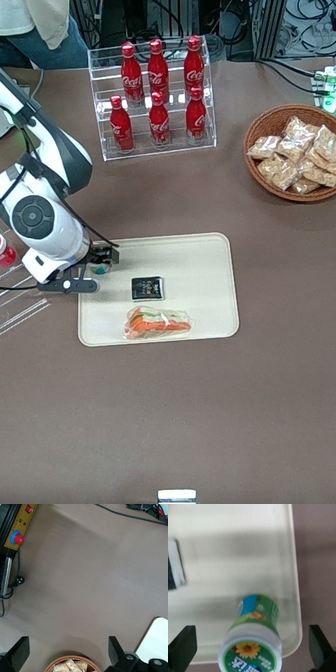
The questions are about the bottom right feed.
- To center the green gum located at (x=252, y=639) on the gripper's axis, what sideways and vertical motion is required (centimeters)?
= 0.1 left, 0.8 down
- How far does the camera sit from the green gum located at (x=252, y=639) (centimeters)? Just the number.
= 15.2
